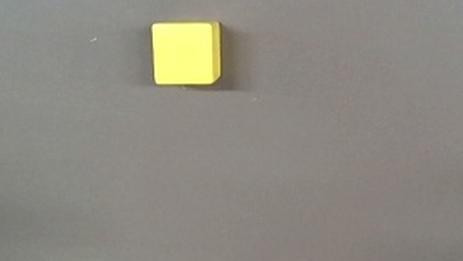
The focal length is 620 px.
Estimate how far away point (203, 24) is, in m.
0.51
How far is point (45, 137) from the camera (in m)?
0.59
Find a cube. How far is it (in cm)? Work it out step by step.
Position in the image: (188, 53)
Edge pixels: (151, 53), (221, 53)
Size in the image = 221 - 151 = 70 px
Real size ≈ 5.7 cm
Depth = focal length × real size / size in the image = 620 × 5.7 / 70 = 50.5 cm
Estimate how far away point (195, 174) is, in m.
0.59
